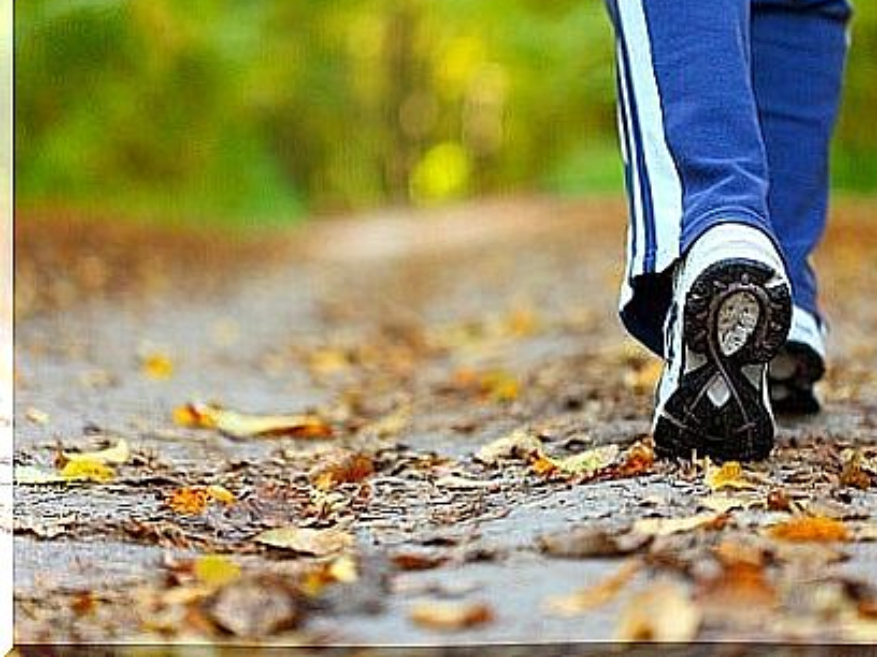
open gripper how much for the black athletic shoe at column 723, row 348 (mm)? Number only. 88
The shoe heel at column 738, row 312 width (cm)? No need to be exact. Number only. 8
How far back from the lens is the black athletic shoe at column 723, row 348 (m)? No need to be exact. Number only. 1.99
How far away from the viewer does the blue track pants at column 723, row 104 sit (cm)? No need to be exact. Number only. 205
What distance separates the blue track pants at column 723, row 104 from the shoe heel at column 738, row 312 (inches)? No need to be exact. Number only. 7
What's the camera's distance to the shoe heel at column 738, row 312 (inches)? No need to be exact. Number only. 78
